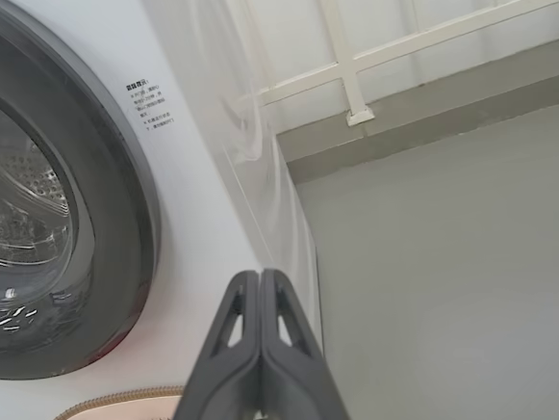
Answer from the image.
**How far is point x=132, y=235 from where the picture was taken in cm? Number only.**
46.3

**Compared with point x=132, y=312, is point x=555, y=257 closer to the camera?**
No

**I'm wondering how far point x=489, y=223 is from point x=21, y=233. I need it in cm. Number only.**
76.8

